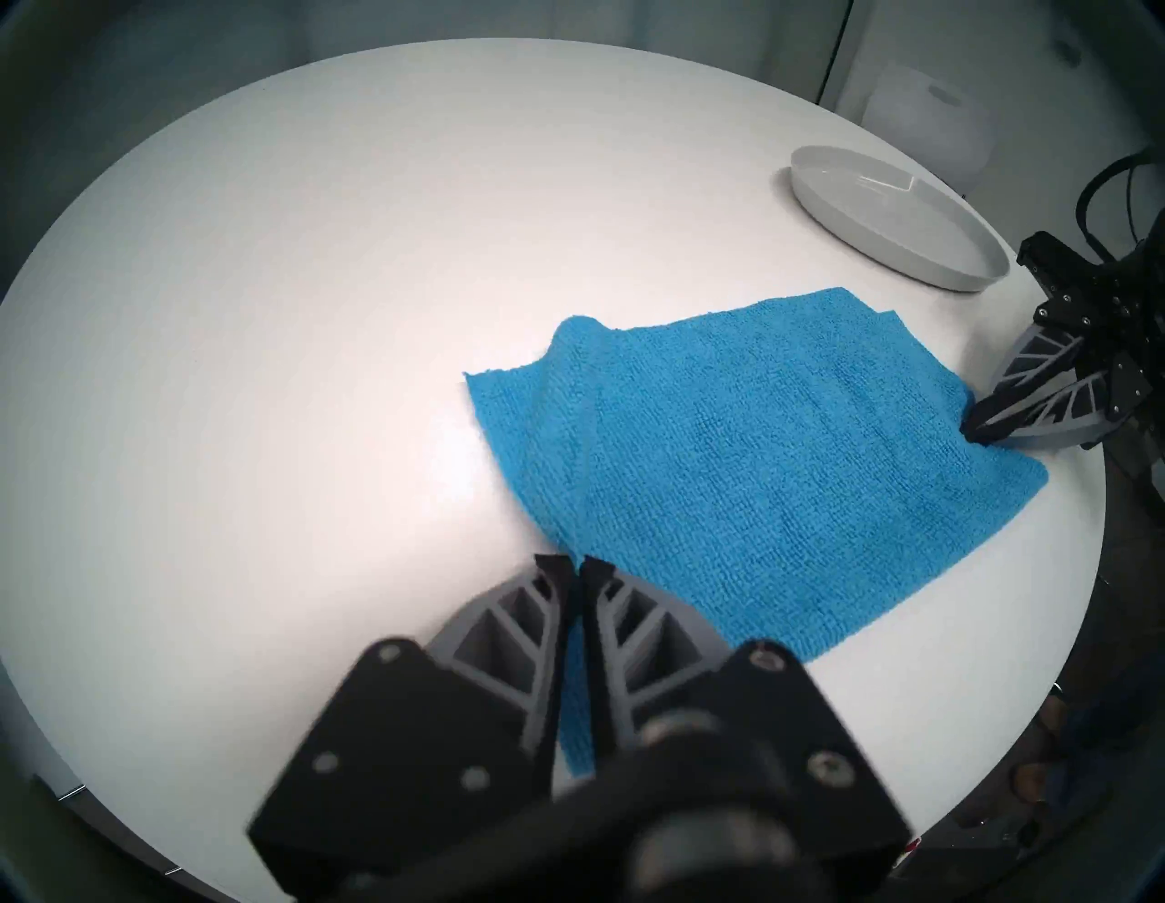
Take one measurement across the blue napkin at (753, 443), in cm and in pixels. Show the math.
Physical size: about 13.9 cm
Edges: (670, 324), (875, 618)
Apparent size = sqrt((875 - 670)^2 + (618 - 324)^2) = 358 px
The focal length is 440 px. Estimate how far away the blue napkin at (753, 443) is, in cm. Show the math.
Distance from the camera = focal length * physical size / apparent size = 440 * 13.9 / 358 = 17.1 cm
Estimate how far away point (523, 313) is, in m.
0.197
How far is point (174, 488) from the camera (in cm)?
13.1
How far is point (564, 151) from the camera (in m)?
0.307
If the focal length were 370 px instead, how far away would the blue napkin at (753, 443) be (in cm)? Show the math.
Distance from the camera = focal length * physical size / apparent size = 370 * 13.9 / 358 = 14.4 cm
